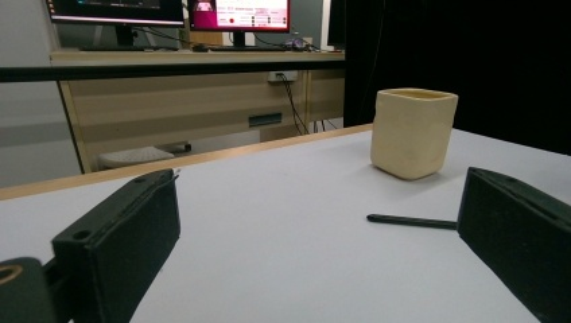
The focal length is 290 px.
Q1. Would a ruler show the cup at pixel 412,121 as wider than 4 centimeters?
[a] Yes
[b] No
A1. [a]

